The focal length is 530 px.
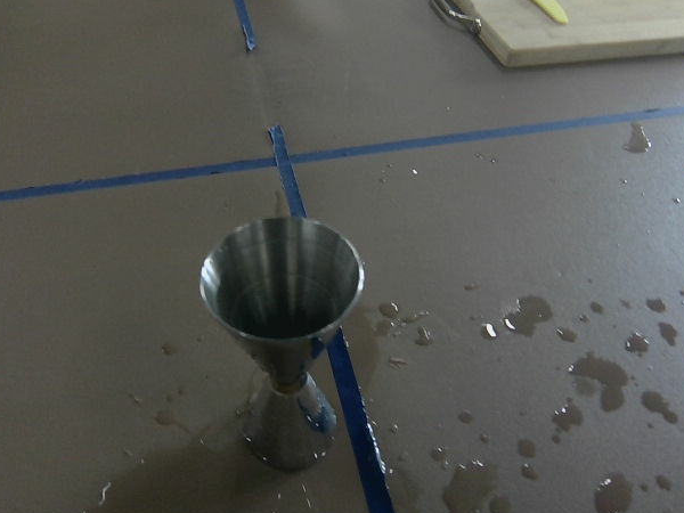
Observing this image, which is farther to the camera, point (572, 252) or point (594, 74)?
point (594, 74)

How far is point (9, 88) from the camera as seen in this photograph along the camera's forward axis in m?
0.411

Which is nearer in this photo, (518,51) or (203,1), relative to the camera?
(518,51)

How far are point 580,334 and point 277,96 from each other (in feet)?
0.922

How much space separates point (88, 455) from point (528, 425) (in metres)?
0.200

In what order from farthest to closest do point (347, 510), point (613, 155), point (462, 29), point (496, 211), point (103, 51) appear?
1. point (462, 29)
2. point (103, 51)
3. point (613, 155)
4. point (496, 211)
5. point (347, 510)

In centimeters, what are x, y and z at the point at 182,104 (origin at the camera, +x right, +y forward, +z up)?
(-12.3, 40.8, 11.8)

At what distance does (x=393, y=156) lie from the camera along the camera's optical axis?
14.87 inches

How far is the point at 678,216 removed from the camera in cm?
35.0

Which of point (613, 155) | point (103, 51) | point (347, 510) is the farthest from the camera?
point (103, 51)

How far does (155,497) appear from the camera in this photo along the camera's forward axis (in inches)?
8.72

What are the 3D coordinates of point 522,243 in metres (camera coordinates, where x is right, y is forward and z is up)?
(0.111, 0.327, 0.008)

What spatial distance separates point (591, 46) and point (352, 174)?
0.269 metres

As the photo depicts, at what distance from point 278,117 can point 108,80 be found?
0.147 metres

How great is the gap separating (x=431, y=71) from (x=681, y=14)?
0.272 m

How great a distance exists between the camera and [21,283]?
291 mm

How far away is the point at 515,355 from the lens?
0.275 metres

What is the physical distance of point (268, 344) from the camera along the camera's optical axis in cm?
14.7

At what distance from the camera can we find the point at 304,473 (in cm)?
23.1

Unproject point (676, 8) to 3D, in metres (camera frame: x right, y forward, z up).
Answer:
(0.330, 0.523, 0.245)

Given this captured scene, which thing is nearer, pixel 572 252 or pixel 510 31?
pixel 572 252

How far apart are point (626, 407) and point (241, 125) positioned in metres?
0.304

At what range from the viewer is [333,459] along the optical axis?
0.773 ft
